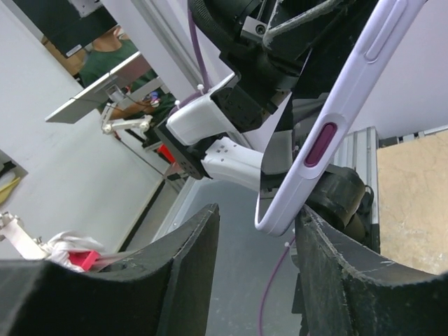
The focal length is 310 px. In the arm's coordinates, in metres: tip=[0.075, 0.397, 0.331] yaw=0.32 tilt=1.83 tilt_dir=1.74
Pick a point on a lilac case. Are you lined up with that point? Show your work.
Lilac case: at (395, 13)
Spot straight below the gripper: below the picture
Offset right in the picture ≈ 0.082 m
Offset up in the picture ≈ -0.020 m (measured in the arm's xy plane; from this camera angle, the point appears above the landing spot)
Picture right, in the arm's axes = (cos(yaw), sin(yaw)) = (cos(0.32), sin(0.32)) = (0.949, 0.315)
Picture up, in the arm's axes = (-sin(yaw), cos(yaw)) = (-0.315, 0.949)
Move = offset right × picture right + offset up × picture up = 0.082 × (0.949, 0.315) + (-0.020) × (-0.315, 0.949) = (0.084, 0.007) m
New position = tip + move = (0.075, 0.397) + (0.084, 0.007) = (0.159, 0.404) m
Distance to move = √(0.084² + 0.007²) = 0.084 m
Lined up (within 0.02 m)? 0.084 ≥ 0.02, so no
